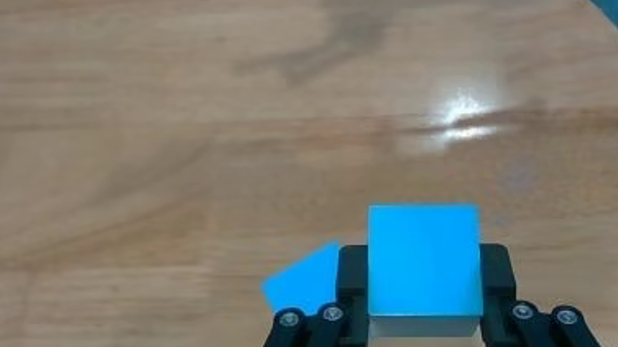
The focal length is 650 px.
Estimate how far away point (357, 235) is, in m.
0.29
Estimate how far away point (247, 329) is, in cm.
27.0
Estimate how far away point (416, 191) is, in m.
0.31
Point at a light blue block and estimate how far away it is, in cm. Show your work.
Location: (426, 275)
Edge pixels: (425, 206), (425, 318)
Size in pixels = 318 - 206 = 112 px
Actual size ≈ 3.0 cm
Depth = focal length · actual size / size in pixels = 650 · 3.0 / 112 = 17.4 cm
